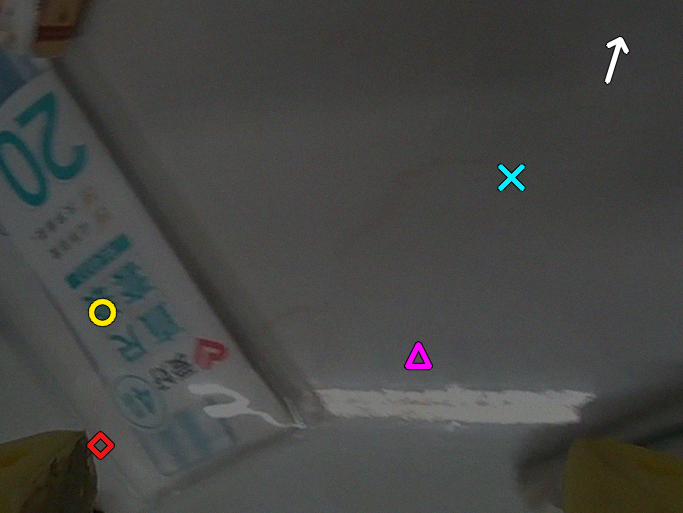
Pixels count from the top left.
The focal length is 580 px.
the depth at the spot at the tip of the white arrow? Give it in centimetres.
Looks like 13 centimetres.
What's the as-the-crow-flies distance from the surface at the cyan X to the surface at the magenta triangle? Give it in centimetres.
About 6 centimetres.
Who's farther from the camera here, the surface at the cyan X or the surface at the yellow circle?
The surface at the yellow circle is more distant.
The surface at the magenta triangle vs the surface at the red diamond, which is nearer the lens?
The surface at the magenta triangle is nearer the lens.
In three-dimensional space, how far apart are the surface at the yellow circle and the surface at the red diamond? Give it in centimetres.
Around 5 centimetres.
